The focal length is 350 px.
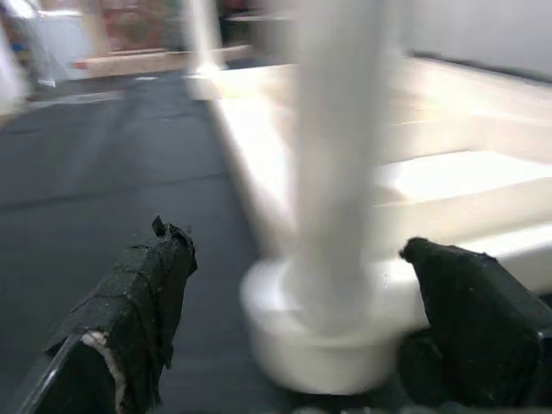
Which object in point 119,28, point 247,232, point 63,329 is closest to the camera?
point 63,329

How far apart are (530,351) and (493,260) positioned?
0.90 inches

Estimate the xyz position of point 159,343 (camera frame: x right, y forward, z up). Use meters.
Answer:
(-0.027, 0.077, -0.030)

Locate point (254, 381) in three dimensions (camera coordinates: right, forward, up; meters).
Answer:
(-0.010, 0.140, -0.070)

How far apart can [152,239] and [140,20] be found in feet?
3.53

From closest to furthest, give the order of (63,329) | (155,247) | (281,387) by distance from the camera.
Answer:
(63,329), (155,247), (281,387)

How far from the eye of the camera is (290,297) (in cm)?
12.3

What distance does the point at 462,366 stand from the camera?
0.08m

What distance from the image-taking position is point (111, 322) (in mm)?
61

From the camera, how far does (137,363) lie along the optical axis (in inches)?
2.68

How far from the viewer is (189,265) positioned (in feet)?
0.33

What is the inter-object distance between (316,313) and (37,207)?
272mm

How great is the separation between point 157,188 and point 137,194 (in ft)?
0.06

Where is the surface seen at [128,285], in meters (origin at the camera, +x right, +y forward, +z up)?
(-0.030, 0.069, -0.016)

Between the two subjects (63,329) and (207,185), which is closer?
(63,329)

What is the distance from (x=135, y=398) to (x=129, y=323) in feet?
0.05

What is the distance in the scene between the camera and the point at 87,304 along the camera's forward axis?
64 millimetres

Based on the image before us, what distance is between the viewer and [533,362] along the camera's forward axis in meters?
0.06

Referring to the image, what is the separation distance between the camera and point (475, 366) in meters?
0.07

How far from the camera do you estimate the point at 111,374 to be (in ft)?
0.20

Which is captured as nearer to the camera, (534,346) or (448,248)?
(534,346)
